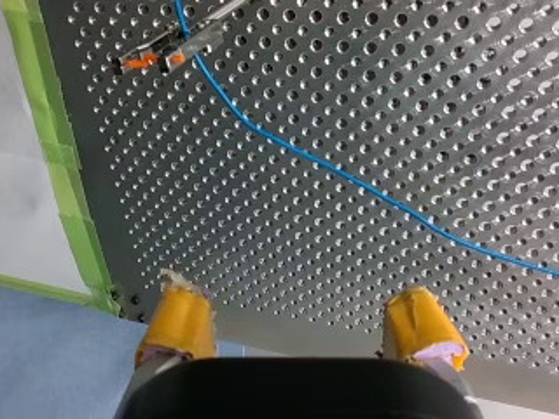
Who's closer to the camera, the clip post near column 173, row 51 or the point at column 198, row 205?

clip post near column 173, row 51

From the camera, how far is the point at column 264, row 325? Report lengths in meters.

0.589

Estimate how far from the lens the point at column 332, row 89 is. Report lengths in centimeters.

40.6

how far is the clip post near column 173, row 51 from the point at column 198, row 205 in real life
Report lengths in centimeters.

27.9

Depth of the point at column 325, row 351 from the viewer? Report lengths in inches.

22.7

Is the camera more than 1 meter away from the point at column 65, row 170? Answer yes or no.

no

